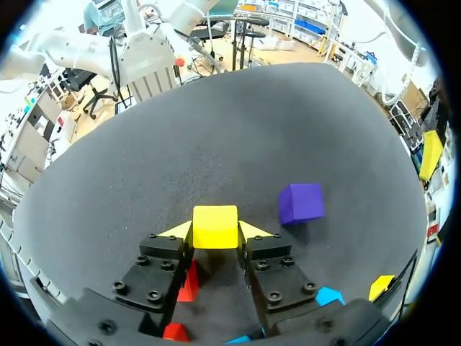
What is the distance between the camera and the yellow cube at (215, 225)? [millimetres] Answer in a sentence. The distance between the lens and the yellow cube at (215, 225) is 95 mm.
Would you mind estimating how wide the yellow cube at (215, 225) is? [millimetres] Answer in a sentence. To grasp the yellow cube at (215, 225), the gripper must open about 30 mm.
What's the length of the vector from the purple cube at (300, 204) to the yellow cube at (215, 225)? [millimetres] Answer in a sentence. The real-world distance between the purple cube at (300, 204) and the yellow cube at (215, 225) is approximately 67 mm.
